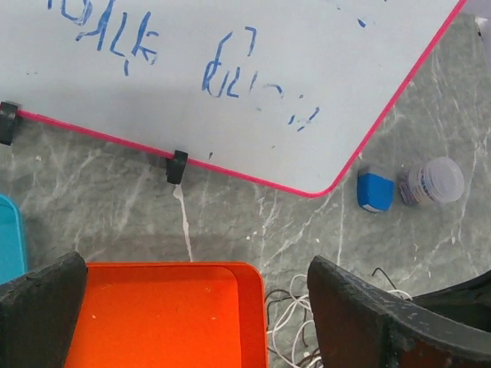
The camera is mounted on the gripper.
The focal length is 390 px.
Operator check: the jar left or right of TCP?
Right.
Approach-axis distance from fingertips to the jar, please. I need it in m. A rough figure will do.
Approximately 0.26 meters.
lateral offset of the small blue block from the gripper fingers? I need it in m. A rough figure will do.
Right by 0.21 meters.
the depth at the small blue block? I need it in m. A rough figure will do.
Approximately 0.48 meters.
